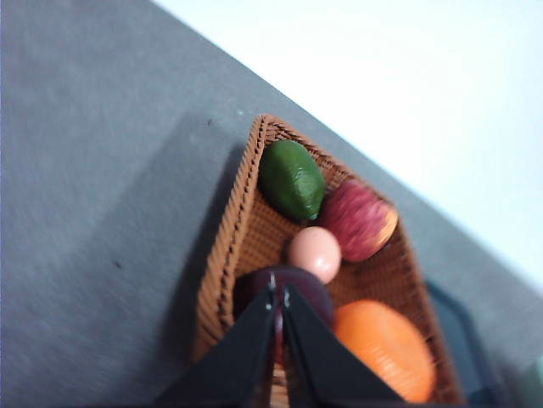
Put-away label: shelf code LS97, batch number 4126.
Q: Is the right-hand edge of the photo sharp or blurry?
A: The right-hand edge of the photo is blurry.
Q: The dark purple fruit at column 249, row 285 or the egg at column 313, row 253: which one is farther away from the camera?
A: The egg.
Q: Taking 20 cm as the threshold, is the red-yellow apple at column 361, row 219 beyond it from the camera? Write 1 for yes and 0 for no.
A: 1
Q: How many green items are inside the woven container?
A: One
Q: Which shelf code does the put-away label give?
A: The label gives shelf code LS97.
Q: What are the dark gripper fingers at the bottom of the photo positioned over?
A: They are over a brown woven basket with colourful rounded items in it.
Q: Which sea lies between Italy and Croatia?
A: The Adriatic Sea
